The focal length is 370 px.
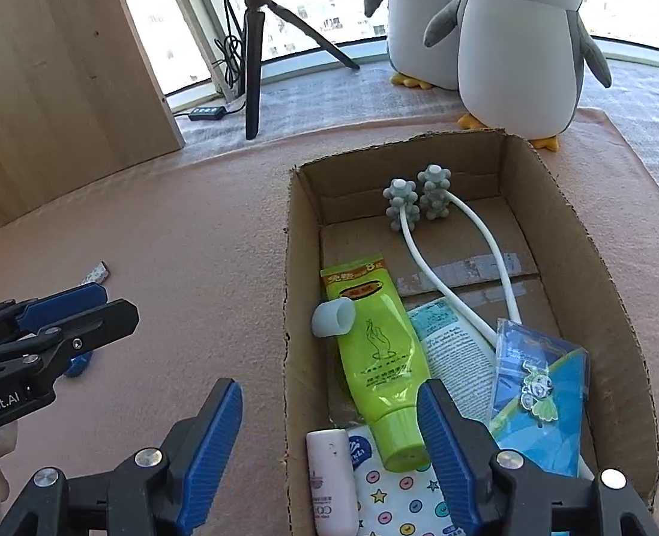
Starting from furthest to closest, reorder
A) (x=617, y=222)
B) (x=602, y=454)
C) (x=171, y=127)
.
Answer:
1. (x=171, y=127)
2. (x=617, y=222)
3. (x=602, y=454)

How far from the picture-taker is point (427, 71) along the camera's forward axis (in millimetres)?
389

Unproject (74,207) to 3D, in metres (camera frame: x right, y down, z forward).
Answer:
(-0.395, -0.100, 0.472)

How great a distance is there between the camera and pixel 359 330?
0.207 m

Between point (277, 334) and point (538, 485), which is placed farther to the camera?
point (277, 334)

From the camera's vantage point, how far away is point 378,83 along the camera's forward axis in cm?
44.0

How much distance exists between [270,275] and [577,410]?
23.4 cm

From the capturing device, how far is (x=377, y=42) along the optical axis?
0.485 meters

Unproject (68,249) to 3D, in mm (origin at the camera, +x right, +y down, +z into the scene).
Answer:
(-348, -30, 406)

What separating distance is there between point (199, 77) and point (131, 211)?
0.282 metres

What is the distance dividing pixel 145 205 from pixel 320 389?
1.065 feet

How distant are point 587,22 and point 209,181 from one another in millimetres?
696

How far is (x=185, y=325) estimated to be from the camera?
0.927ft

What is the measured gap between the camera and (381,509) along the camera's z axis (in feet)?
0.476

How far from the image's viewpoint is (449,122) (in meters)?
0.358

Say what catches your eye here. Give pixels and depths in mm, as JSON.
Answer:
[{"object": "lime-green tube", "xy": [380, 354], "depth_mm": 189}]

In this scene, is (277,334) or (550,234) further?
(277,334)

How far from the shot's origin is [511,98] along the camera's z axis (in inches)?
10.72
